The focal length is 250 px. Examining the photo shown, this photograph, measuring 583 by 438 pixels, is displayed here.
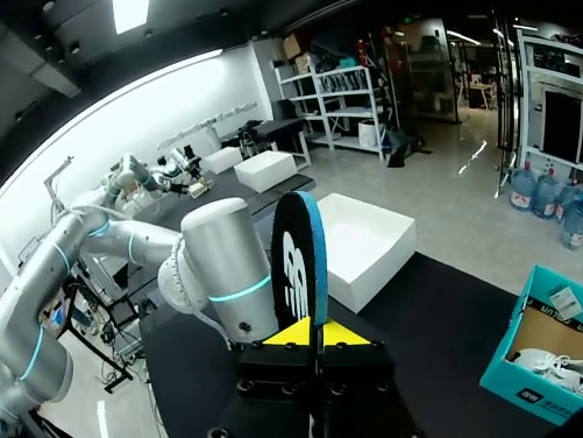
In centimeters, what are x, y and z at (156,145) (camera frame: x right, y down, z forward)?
(-243.0, -131.7, 375.1)

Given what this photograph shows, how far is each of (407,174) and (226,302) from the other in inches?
119.46

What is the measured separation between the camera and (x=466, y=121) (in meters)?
4.061

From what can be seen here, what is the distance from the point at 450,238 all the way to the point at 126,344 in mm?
2848

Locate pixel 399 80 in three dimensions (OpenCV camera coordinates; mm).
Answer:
(1530, -2066, 2935)

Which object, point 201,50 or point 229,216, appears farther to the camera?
point 201,50

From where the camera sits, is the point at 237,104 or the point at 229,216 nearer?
the point at 229,216

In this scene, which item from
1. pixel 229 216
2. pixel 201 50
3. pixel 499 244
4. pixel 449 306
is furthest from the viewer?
pixel 201 50

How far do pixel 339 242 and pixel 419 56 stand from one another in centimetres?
554.0

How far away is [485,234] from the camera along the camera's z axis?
1580mm

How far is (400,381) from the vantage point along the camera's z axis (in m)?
0.428

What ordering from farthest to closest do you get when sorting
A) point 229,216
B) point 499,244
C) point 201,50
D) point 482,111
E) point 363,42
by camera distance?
point 482,111
point 201,50
point 363,42
point 499,244
point 229,216

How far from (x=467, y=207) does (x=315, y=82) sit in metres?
3.034

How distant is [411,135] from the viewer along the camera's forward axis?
131.59 inches

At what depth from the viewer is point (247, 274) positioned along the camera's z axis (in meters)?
0.294

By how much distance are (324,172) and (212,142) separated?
73.34 inches

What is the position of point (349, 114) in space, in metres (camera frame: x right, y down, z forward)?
(0.879, -1.649, 3.523)

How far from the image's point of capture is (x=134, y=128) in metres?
3.467

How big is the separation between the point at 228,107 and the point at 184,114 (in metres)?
0.876

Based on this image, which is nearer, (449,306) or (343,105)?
(449,306)

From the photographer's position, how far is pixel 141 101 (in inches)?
133.74

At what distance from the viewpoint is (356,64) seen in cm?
279.6

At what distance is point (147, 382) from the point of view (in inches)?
53.44
